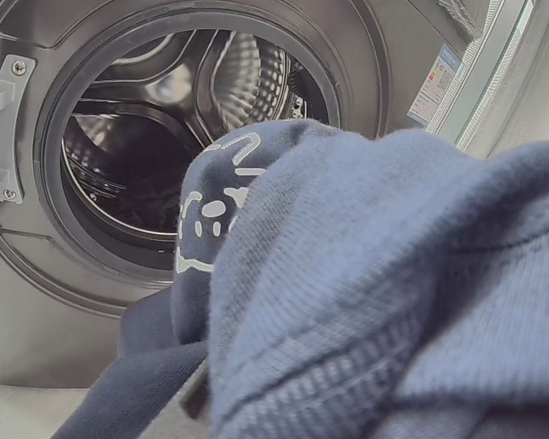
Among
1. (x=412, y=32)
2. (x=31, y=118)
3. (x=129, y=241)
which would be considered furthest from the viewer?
(x=129, y=241)

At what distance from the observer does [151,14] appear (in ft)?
0.573

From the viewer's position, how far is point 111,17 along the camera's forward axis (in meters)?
0.167

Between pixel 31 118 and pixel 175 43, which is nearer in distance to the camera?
pixel 31 118

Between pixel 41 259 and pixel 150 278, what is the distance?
125 millimetres

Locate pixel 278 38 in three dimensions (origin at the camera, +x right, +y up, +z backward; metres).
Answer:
(0.002, 0.154, -0.225)

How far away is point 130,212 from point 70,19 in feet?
0.946

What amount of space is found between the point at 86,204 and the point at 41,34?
20.0cm

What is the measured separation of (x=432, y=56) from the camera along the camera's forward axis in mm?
309

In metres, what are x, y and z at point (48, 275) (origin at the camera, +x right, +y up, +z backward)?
(-0.246, -0.072, -0.290)

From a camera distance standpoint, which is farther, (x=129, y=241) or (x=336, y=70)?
(x=129, y=241)

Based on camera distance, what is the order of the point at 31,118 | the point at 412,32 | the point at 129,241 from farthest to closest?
the point at 129,241 → the point at 412,32 → the point at 31,118

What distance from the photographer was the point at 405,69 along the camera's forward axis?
1.005ft

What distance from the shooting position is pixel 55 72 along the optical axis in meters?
0.174

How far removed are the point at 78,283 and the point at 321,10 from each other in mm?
388

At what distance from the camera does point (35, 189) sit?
225mm

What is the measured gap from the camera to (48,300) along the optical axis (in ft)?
0.995

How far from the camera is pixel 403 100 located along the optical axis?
1.111ft

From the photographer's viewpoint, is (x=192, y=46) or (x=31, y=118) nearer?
(x=31, y=118)

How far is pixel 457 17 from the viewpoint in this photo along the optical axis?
27.8 cm

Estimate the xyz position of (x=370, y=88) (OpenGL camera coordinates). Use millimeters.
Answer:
(110, 147, -309)

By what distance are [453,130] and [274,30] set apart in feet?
6.530

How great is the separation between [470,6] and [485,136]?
6.232 feet
